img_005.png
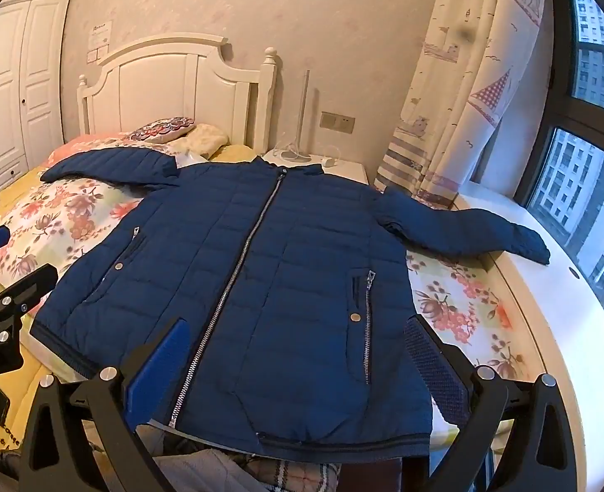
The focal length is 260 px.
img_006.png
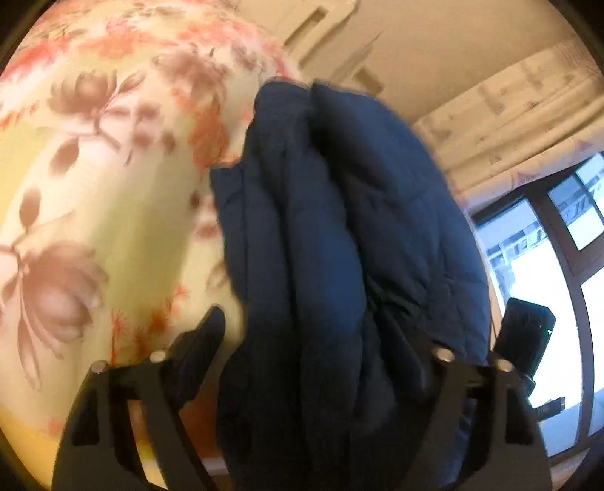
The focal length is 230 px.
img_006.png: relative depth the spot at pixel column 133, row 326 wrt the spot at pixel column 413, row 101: -970 millimeters
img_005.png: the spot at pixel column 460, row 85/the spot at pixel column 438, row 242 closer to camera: the spot at pixel column 438, row 242
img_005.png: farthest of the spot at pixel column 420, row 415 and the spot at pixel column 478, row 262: the spot at pixel column 478, row 262
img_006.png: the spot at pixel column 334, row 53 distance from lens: 853 millimeters
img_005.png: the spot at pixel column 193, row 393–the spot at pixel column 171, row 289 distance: 138 millimeters
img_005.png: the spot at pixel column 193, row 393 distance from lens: 191 millimeters
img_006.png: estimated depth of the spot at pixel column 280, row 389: 88 millimeters
